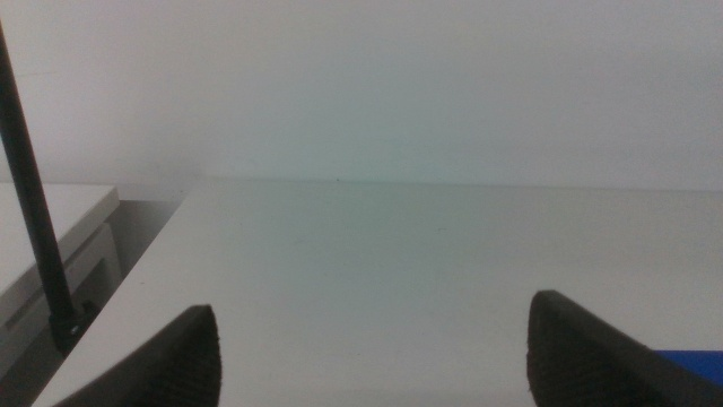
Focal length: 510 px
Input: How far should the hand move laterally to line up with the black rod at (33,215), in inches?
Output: left by 11.2
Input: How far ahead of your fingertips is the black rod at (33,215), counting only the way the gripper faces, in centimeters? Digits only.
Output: 30.6
